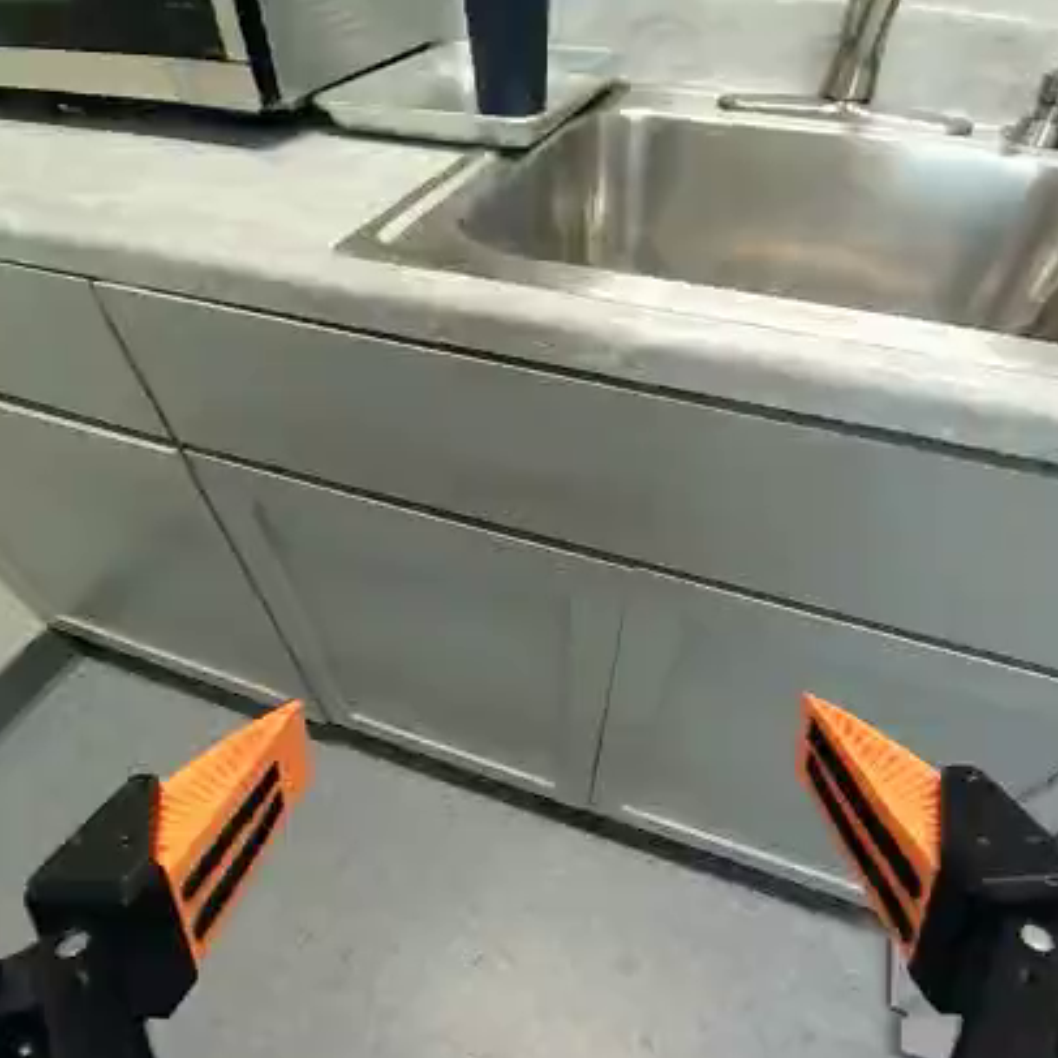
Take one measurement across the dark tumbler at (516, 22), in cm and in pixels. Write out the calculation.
Physical size ≈ 7.4 cm
Endpoints: (467, 22), (548, 22)
Size in pixels = 548 − 467 = 81 px
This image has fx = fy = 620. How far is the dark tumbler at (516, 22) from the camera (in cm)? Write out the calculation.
Depth = focal length × physical size / size in pixels = 620 × 7.4 / 81 = 56.6 cm
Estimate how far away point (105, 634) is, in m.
1.101
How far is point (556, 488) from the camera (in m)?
0.476
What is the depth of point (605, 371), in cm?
38.4
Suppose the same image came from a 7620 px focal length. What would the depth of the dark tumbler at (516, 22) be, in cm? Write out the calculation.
Depth = focal length × physical size / size in pixels = 7620 × 7.4 / 81 = 696.1 cm
